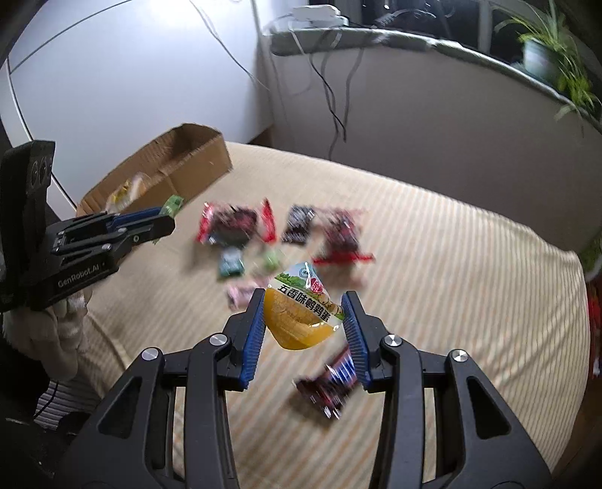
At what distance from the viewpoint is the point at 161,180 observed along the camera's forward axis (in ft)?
0.807

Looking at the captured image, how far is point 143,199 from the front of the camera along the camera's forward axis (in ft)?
0.773

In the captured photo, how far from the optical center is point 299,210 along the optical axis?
10.24 inches

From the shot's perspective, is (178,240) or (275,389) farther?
(178,240)

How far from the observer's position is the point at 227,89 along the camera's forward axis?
501mm

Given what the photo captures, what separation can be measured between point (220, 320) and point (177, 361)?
137 mm

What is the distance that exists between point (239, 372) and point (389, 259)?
0.187m

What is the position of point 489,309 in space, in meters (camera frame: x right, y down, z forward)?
(0.181, 0.069, 0.163)

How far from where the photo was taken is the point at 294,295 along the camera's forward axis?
0.108 meters

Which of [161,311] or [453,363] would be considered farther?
[161,311]

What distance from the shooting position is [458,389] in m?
0.047

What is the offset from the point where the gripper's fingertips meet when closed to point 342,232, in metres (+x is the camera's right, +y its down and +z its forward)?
(0.035, -0.042, 0.074)

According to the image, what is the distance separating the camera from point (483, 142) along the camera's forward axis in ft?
1.268

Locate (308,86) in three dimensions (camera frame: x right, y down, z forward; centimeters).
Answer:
(1.8, -42.0, 54.6)

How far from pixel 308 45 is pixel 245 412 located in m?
0.697

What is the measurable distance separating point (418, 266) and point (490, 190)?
0.480 metres

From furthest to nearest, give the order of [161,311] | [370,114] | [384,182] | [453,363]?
[370,114]
[384,182]
[161,311]
[453,363]

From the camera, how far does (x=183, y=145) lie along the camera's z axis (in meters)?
0.392

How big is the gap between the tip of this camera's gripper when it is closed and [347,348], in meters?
0.061

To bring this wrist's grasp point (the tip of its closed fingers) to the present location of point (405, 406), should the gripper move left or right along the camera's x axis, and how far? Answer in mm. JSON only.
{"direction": "right", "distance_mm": 26}

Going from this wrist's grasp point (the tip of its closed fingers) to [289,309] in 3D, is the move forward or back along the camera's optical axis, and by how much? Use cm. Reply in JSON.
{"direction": "back", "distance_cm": 2.4}

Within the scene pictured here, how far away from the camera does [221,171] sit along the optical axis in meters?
0.325

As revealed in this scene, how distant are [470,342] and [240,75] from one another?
72.2cm

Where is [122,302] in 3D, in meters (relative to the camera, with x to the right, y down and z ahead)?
(-0.216, 0.077, 0.209)

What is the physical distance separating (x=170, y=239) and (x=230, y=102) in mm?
457

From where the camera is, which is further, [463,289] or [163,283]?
[163,283]

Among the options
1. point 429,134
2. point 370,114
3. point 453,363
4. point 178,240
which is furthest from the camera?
point 370,114
